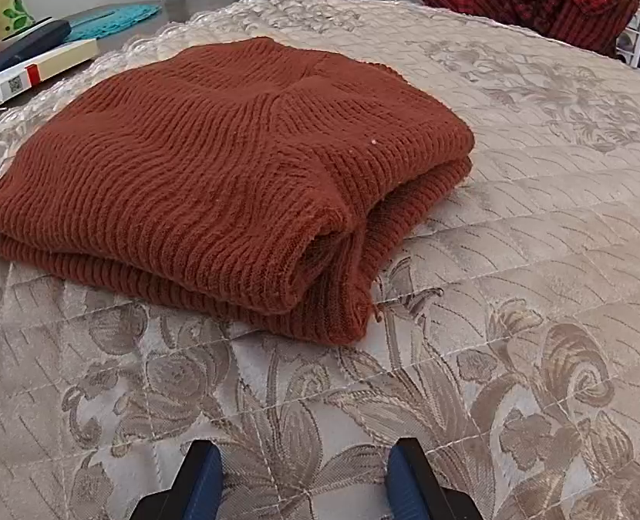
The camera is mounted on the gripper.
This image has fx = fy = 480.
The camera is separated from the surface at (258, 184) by 142 millimetres.
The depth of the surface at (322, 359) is 146 millimetres.
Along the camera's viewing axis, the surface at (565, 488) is 111 millimetres out.
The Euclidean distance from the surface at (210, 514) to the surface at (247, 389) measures 46 millimetres.
